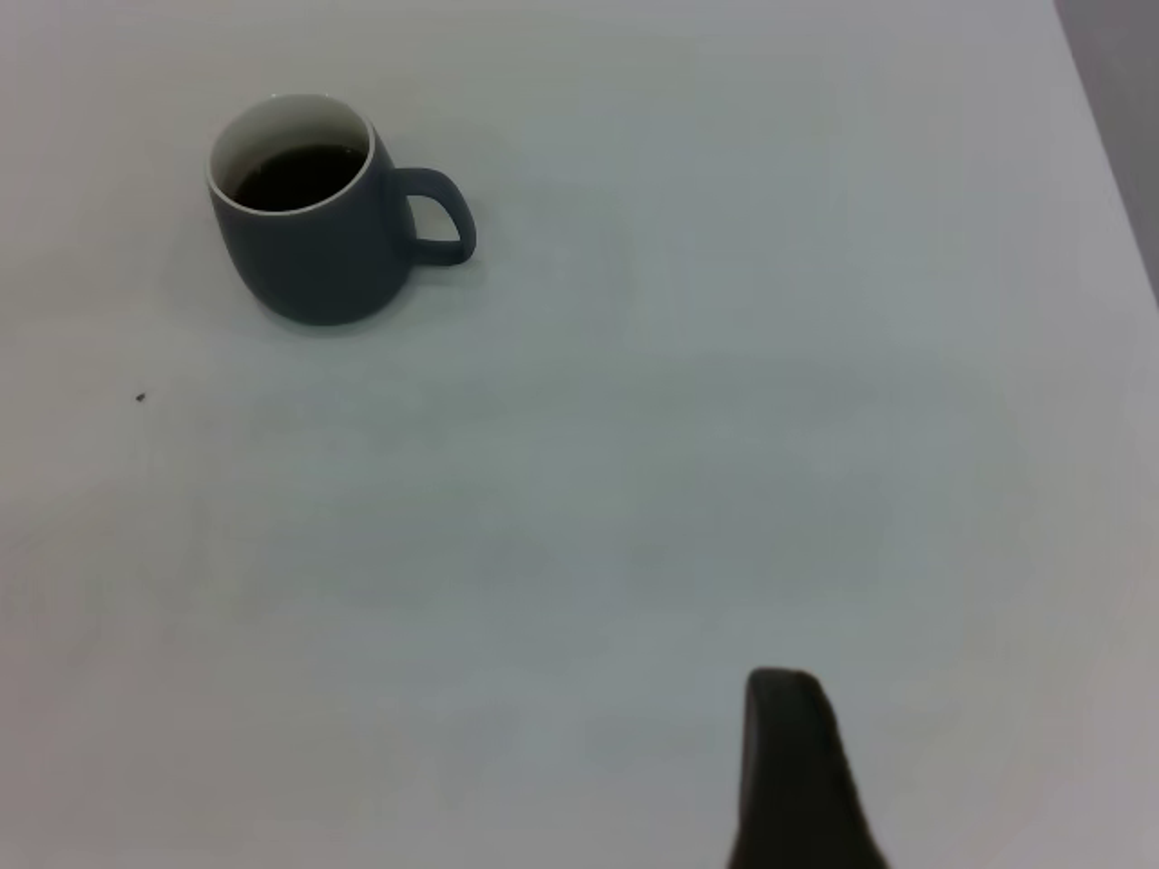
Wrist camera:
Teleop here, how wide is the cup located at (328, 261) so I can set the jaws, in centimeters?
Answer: 9.3
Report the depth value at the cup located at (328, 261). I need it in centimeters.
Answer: 55.2
